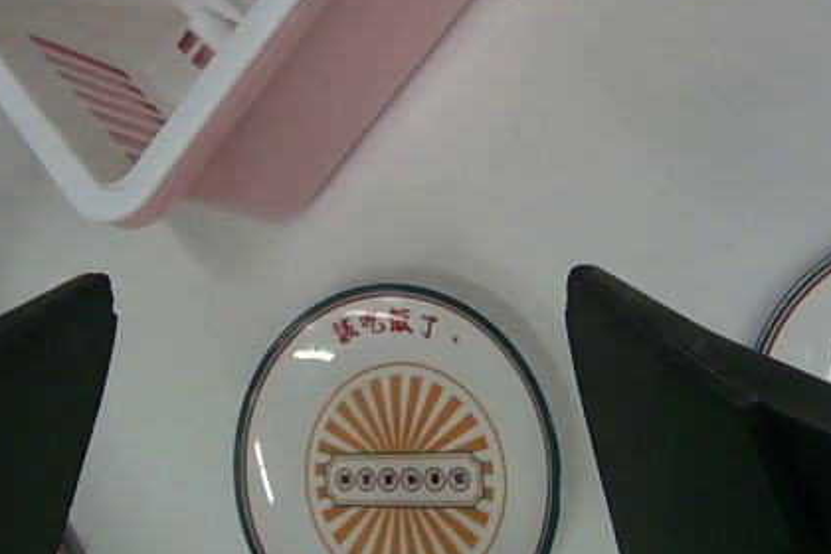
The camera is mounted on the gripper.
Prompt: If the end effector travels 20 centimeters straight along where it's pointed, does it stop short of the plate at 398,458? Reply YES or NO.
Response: NO

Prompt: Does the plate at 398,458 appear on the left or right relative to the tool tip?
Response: Pretty sure it's right.

